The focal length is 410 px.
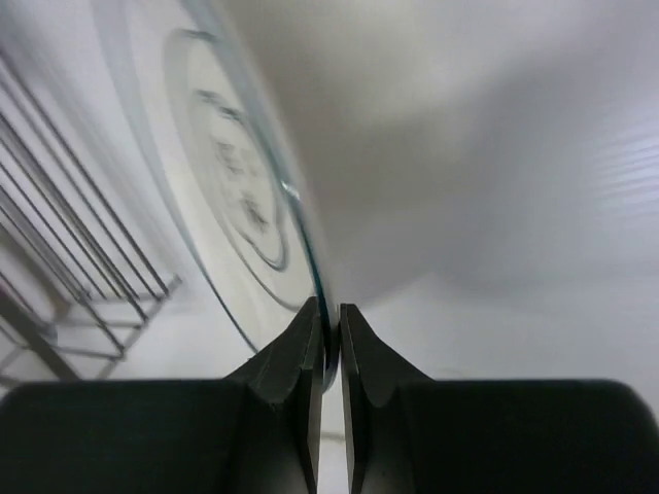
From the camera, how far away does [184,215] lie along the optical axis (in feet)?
0.892

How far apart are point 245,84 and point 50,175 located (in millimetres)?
240

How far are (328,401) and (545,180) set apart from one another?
240 mm

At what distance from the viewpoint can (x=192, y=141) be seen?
228 millimetres

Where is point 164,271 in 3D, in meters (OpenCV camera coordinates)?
(-0.140, 0.016, 0.328)

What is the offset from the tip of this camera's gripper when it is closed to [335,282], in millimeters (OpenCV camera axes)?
(2, -4, 89)

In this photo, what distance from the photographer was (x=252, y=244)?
0.252 meters

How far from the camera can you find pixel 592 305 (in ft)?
0.559

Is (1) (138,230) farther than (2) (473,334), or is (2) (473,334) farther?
(1) (138,230)

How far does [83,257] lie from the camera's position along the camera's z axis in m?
0.388

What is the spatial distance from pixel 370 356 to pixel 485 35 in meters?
0.114

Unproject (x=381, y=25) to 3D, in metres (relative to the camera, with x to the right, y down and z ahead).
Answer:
(0.016, -0.084, 0.149)

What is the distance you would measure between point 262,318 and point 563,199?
21.3cm

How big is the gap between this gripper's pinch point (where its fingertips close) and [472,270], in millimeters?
78

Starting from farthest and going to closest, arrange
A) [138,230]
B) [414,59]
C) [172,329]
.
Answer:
[172,329], [138,230], [414,59]

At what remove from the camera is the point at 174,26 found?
19.1cm

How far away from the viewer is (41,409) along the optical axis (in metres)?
0.032

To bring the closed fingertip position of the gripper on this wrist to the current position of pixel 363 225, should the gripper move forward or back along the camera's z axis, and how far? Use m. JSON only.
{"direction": "forward", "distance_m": 0.055}

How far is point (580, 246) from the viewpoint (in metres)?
0.159

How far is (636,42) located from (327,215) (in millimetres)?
139

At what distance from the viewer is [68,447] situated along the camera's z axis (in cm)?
3.0

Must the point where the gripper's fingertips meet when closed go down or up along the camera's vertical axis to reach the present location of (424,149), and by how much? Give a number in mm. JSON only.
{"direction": "up", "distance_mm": 64}

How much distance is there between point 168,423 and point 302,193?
0.184 m

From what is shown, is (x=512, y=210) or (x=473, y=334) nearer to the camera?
(x=512, y=210)

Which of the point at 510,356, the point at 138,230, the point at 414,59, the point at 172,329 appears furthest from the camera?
the point at 172,329

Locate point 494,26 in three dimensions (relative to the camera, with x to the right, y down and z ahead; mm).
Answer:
(52, -75, 132)

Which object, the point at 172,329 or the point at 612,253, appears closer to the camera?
the point at 612,253
